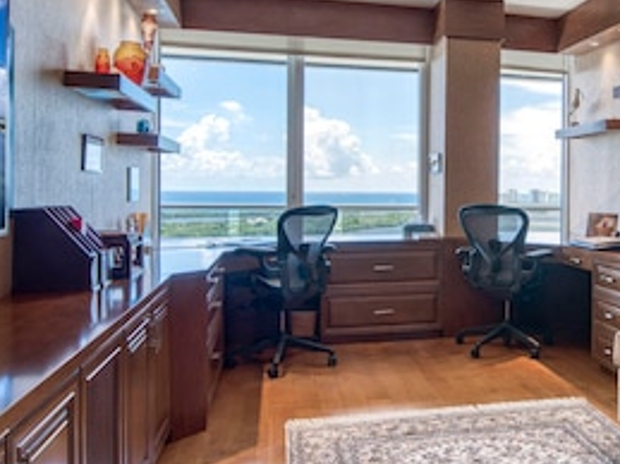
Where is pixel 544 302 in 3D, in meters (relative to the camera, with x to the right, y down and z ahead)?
(1.88, 0.56, 5.05)

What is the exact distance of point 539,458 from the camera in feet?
9.14

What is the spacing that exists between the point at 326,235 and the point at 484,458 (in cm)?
185

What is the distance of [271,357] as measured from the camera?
468cm

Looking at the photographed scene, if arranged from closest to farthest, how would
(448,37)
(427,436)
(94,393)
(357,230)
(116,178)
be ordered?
(94,393)
(427,436)
(116,178)
(448,37)
(357,230)

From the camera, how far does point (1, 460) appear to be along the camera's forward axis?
1.39m

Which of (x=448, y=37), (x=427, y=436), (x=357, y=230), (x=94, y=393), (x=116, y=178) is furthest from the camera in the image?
(x=357, y=230)

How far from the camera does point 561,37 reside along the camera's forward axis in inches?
205

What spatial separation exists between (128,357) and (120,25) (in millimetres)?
2466

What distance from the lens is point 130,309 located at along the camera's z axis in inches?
91.6

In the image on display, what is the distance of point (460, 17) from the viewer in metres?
4.85

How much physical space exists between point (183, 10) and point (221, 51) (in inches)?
21.6

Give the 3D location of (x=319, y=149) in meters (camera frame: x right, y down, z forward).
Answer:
(0.12, -0.71, 5.66)

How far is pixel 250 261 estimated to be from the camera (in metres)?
4.85

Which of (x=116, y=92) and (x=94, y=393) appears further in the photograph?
(x=116, y=92)

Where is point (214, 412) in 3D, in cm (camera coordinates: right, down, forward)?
(-45, 92, 370)

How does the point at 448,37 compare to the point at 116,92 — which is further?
the point at 448,37

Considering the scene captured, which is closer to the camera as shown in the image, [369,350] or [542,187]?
[369,350]

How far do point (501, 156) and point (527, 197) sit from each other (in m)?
0.55

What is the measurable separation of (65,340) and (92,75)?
1525 mm

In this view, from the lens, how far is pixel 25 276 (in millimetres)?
2604

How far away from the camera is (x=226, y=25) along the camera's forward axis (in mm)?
5105

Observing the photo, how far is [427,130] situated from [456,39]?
3.24 ft
